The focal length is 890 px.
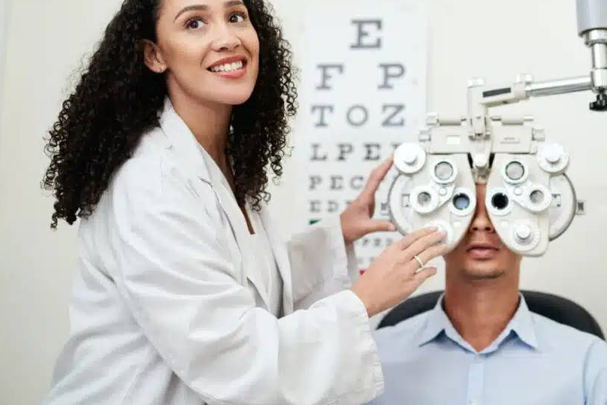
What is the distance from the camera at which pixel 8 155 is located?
218cm

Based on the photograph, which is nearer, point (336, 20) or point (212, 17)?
point (212, 17)

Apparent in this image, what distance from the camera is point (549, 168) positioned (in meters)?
1.45

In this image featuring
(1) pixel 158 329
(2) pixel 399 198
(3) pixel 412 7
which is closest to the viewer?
(1) pixel 158 329

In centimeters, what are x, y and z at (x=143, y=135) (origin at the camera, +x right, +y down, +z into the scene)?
(-26, -11, 146)

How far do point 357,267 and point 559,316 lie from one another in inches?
15.9

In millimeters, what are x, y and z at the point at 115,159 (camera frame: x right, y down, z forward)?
(-295, -67, 1409)

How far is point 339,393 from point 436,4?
109 cm

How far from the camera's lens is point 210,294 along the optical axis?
1.26 m

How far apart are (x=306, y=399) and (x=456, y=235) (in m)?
0.38

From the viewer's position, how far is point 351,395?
132 cm

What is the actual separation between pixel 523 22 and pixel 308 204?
25.4 inches

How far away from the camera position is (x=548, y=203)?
1.44 metres

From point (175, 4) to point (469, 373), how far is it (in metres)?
0.81

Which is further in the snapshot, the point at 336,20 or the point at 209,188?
the point at 336,20

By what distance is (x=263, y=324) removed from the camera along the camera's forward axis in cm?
128

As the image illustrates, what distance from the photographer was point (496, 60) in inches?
79.4

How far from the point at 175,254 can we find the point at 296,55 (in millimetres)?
947

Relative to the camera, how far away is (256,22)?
165cm

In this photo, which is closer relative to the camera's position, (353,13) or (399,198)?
(399,198)

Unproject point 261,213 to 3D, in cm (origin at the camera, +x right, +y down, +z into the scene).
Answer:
(-8, 2, 163)

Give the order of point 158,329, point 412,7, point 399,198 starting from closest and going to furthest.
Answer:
point 158,329
point 399,198
point 412,7

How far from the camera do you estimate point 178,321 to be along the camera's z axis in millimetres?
1239
